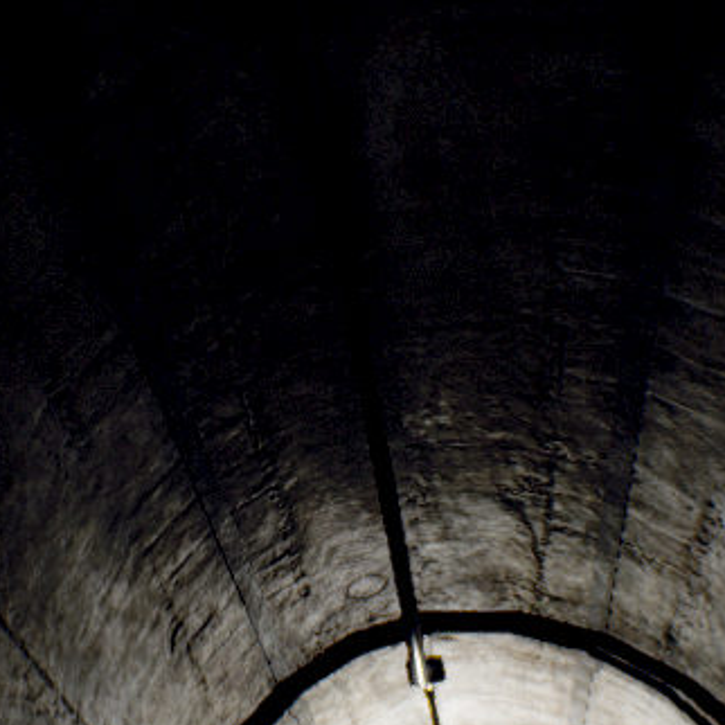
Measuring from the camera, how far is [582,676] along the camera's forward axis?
87.0 inches

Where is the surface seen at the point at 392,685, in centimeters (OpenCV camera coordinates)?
(8, 104, 232)

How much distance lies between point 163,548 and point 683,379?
104 cm

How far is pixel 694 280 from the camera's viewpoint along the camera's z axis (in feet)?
4.13

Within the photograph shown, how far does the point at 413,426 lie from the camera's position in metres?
1.56

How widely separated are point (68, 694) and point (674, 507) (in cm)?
129

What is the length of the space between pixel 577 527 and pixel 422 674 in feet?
1.61

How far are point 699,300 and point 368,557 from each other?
3.14 ft

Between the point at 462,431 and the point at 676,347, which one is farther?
the point at 462,431

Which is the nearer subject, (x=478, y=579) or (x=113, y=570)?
(x=113, y=570)

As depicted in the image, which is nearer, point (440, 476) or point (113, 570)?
point (113, 570)

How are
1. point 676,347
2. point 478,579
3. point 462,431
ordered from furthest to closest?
point 478,579 → point 462,431 → point 676,347

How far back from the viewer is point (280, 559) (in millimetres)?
1690

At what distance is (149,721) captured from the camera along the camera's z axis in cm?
160

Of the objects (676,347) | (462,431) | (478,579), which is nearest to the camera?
(676,347)

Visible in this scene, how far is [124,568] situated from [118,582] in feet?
0.10

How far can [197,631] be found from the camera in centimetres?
163

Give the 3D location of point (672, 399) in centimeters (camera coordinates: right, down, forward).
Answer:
(56, 7, 143)

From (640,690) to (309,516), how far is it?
1181mm

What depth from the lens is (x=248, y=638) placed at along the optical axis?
5.84 feet

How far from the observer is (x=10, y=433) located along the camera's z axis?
1.08m

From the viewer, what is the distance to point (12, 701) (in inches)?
46.5

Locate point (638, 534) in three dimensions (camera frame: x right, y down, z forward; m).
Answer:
(0.60, 0.39, 1.70)
